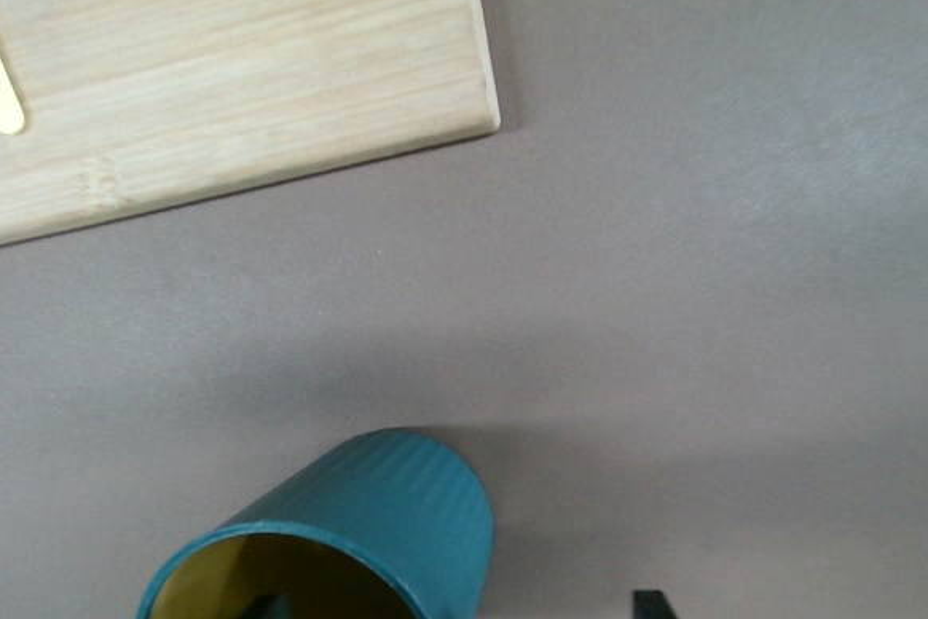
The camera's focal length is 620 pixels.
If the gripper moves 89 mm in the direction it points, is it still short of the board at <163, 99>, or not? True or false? false
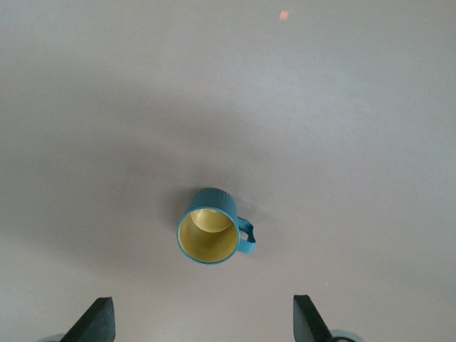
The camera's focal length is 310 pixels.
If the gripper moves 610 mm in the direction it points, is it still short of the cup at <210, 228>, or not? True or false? false
